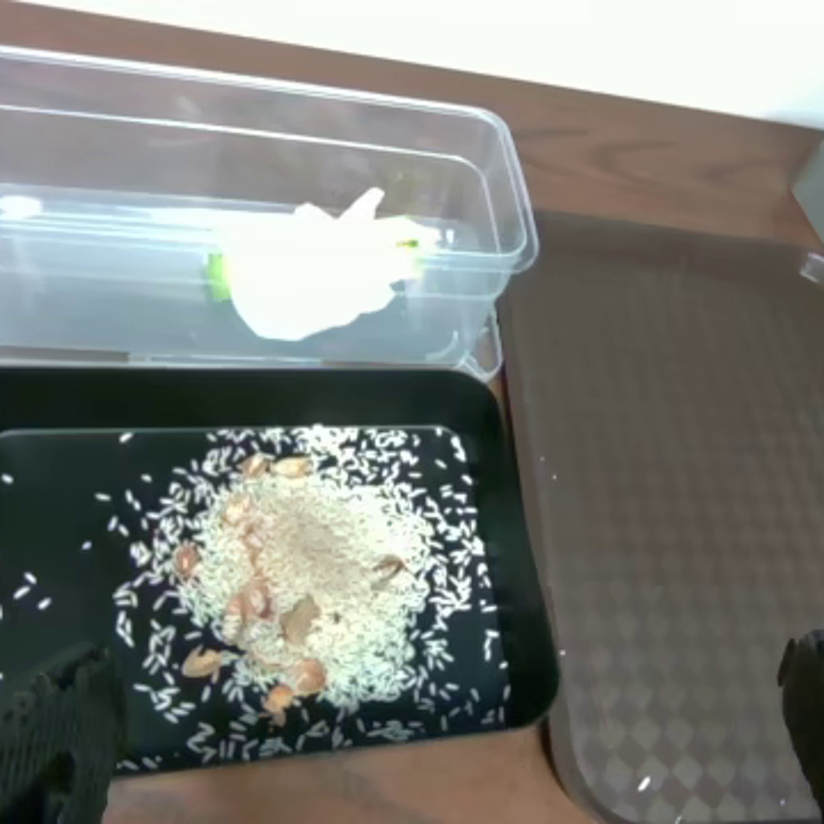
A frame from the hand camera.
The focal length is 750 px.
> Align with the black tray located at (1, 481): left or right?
left
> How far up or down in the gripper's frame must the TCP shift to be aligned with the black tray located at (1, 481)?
down 11.4 cm
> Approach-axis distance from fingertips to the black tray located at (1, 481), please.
approx. 23.5 cm
